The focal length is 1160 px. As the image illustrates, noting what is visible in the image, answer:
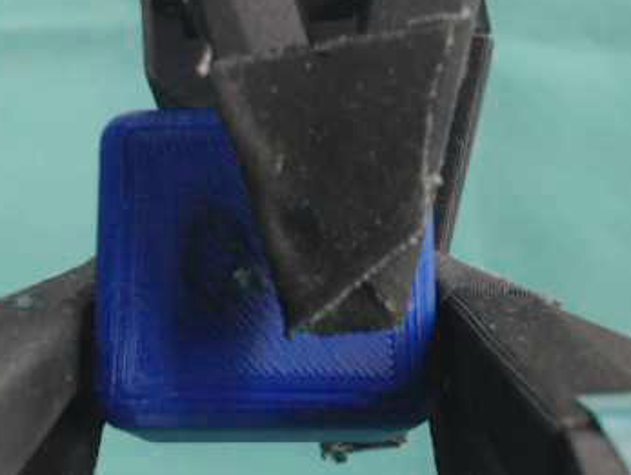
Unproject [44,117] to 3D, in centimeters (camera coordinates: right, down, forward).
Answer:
(-12.7, -5.6, 53.5)

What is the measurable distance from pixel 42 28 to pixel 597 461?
1.688ft

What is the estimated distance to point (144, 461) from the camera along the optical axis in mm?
431

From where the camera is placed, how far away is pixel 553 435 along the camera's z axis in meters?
0.108

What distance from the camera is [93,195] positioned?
50.8 cm

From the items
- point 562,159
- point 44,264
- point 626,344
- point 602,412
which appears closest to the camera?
point 602,412

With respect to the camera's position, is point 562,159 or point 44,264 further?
point 562,159

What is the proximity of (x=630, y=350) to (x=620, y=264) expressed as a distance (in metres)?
0.394

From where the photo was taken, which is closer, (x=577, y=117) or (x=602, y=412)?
(x=602, y=412)

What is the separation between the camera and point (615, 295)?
0.495m

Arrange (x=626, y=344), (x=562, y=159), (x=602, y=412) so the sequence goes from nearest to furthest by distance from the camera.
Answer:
(x=602, y=412) < (x=626, y=344) < (x=562, y=159)

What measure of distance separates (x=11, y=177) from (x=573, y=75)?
27.5cm

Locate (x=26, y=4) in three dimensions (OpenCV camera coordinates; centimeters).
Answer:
(-14.7, -11.9, 58.2)

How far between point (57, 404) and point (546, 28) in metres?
0.500

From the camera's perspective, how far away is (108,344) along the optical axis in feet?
0.458

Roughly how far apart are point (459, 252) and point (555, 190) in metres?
0.060

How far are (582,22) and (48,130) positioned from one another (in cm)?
27.6

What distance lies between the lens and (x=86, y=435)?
14.7cm

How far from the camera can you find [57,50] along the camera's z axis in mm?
563

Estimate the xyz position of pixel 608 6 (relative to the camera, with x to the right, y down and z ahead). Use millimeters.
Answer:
(151, -120, 611)

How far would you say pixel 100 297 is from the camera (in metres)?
0.143

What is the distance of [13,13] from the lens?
578 mm

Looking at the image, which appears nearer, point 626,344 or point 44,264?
point 626,344
